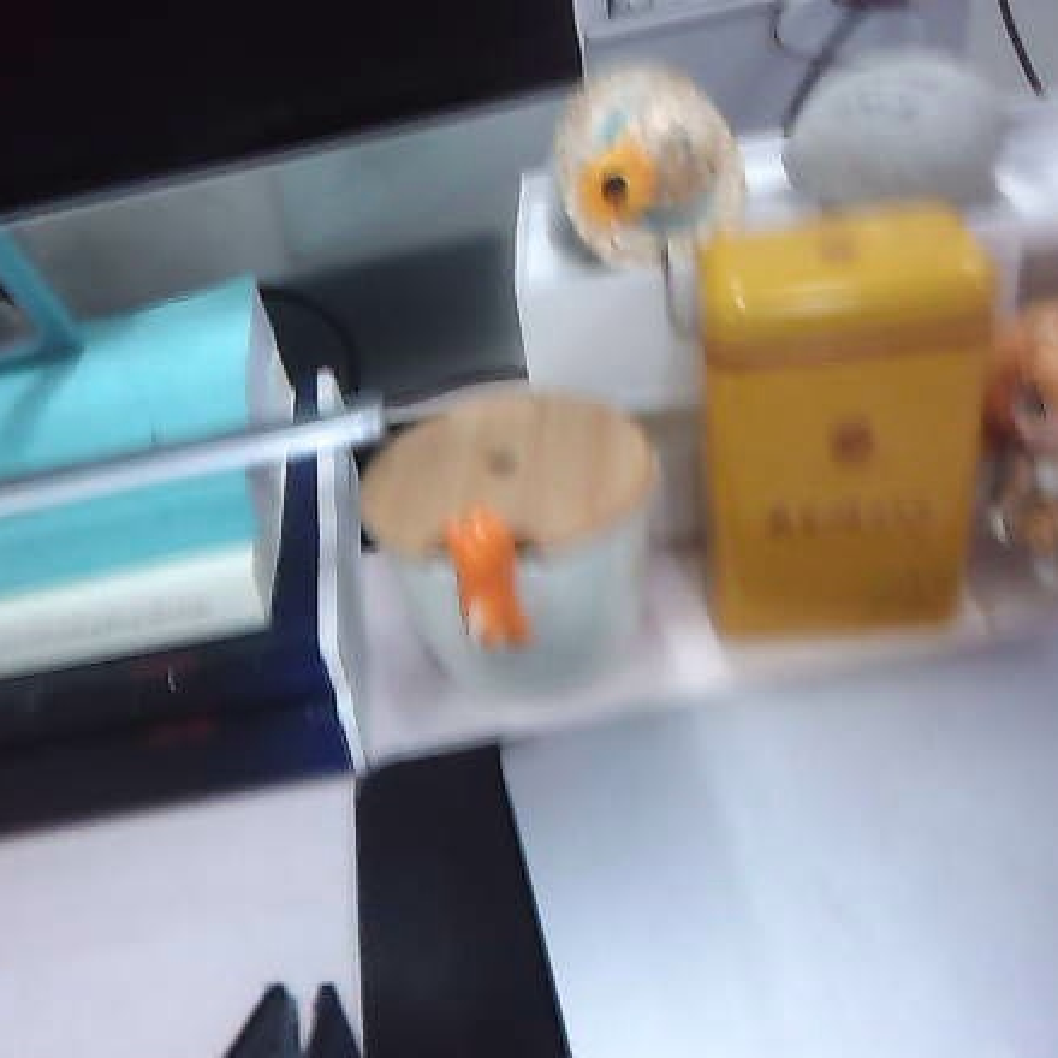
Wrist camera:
The lidded white mug appears at a camera distance of 33.4 cm.
A grasp on the lidded white mug requires a jaw opening of about 9.1 cm.
